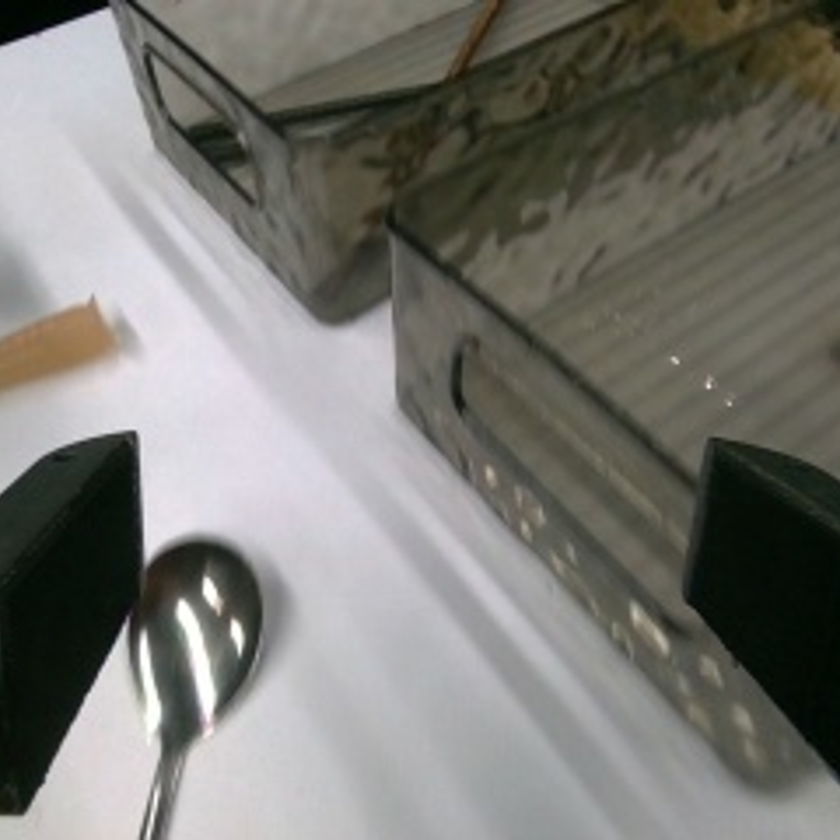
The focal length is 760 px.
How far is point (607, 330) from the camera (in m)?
0.260
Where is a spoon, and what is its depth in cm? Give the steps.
Position in the image: (197, 610)
Endpoints: (138, 689), (239, 689)
Size in pixels = 239 - 138 = 101 px
Physical size ≈ 2.6 cm
Distance from the camera = focal length × physical size / size in pixels = 760 × 2.6 / 101 = 19.6 cm
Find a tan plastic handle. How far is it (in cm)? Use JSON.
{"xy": [68, 341], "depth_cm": 26.3}
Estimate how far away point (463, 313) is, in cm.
17.9
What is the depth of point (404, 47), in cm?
38.0
